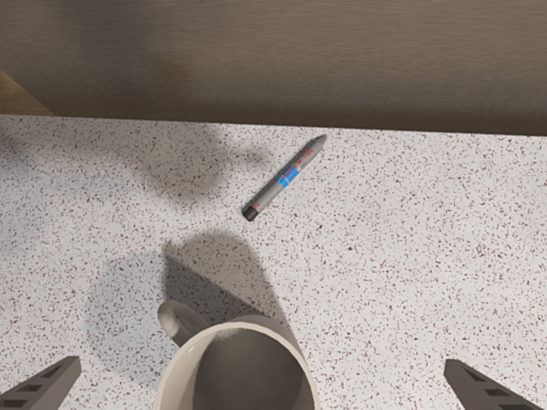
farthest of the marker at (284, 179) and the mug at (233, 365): the marker
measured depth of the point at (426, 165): 316mm
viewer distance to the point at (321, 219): 302mm
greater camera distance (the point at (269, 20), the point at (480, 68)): the point at (480, 68)
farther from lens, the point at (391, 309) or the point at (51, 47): the point at (51, 47)
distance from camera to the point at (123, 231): 302mm
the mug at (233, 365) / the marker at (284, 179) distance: 169mm
